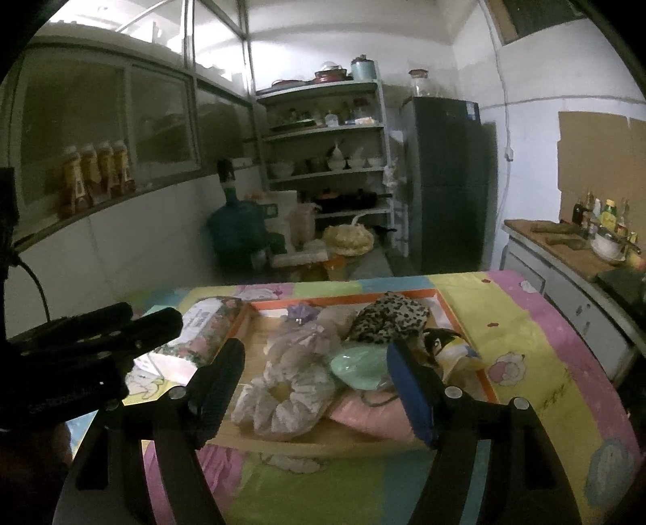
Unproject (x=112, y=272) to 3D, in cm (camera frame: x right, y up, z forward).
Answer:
(-55.9, 0.9, 50.4)

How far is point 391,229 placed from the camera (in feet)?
6.461

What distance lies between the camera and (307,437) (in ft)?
0.638

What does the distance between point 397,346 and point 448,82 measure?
2.687m

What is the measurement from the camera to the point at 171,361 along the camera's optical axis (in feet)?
0.815

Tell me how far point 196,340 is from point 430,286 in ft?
1.246

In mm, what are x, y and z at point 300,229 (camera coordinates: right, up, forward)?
(-109, 279, 1480)

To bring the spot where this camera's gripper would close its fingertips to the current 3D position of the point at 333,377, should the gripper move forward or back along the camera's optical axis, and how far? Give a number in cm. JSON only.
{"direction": "forward", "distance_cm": 9.5}

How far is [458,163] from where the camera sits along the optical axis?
1.498 m

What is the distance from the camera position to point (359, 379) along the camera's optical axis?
0.197 m

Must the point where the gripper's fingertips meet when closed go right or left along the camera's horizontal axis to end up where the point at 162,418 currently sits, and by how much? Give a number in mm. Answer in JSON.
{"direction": "left", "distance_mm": 49}

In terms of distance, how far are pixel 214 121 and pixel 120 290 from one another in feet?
4.117

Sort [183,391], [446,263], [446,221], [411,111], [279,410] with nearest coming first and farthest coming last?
[183,391] < [279,410] < [411,111] < [446,221] < [446,263]

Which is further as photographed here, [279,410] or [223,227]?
[223,227]

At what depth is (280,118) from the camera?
1.901 m

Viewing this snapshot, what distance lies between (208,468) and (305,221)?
55.13 inches

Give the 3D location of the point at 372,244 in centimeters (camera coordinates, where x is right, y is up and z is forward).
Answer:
(28.4, 16.7, 128.2)

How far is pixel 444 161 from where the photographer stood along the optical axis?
59.34 inches

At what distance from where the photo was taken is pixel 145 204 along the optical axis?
0.644 meters

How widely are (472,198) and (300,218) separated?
54.00 inches

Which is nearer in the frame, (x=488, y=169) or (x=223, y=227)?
(x=223, y=227)

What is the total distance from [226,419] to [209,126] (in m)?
1.536

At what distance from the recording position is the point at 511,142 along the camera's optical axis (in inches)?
47.33

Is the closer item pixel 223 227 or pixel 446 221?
pixel 223 227

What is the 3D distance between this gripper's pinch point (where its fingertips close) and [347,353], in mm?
97

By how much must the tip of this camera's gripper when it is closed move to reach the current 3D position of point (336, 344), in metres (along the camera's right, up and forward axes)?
(0.017, -0.031, 0.111)

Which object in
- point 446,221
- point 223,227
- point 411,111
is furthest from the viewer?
point 446,221
